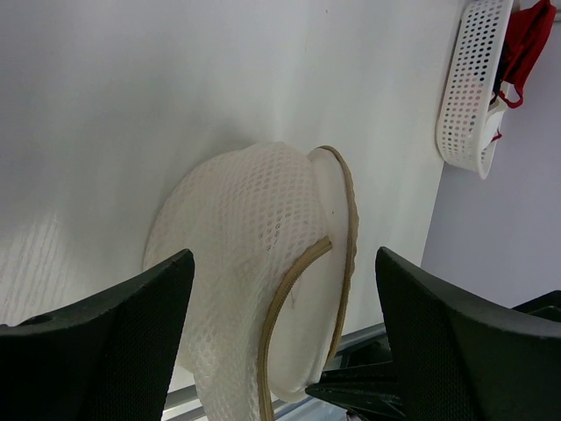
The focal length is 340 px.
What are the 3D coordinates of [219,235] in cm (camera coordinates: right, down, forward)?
(-3.5, 1.3, 18.3)

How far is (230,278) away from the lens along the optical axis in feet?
0.572

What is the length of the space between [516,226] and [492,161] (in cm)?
15.6

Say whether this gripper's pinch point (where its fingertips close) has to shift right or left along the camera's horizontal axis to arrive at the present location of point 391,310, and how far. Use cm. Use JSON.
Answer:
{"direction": "right", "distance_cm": 4.1}

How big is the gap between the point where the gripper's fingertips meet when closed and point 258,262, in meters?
0.021

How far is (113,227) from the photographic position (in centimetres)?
19.6

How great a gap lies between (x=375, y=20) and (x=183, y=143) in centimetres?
30.2

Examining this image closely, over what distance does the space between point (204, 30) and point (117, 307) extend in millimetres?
194

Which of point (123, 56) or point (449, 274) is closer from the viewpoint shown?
point (123, 56)

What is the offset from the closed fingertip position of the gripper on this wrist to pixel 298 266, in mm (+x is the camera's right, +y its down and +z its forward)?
(8, 7, 14)

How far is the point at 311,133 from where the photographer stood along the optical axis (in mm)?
336

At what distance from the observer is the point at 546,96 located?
0.745 meters

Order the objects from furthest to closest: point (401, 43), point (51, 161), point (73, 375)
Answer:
point (401, 43) > point (51, 161) > point (73, 375)

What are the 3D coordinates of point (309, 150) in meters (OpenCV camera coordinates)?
(0.024, -0.060, 0.338)

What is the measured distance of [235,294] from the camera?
0.562ft

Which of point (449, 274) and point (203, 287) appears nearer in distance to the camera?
point (203, 287)

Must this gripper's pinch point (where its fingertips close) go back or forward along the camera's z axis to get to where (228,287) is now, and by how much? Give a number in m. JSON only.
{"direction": "forward", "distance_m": 0.025}

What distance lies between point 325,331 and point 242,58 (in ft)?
0.639

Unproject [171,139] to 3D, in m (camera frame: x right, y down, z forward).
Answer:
(-0.071, -0.046, 0.215)

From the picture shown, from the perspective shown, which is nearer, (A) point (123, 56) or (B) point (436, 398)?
(B) point (436, 398)

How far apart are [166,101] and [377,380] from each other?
19.5 cm

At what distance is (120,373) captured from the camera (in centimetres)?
8.6

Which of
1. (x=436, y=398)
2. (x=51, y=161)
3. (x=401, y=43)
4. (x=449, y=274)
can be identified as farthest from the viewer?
(x=449, y=274)

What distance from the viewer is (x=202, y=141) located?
0.769 feet

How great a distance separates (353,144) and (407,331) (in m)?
0.324

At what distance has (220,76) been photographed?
236mm

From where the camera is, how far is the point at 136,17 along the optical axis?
18.4 centimetres
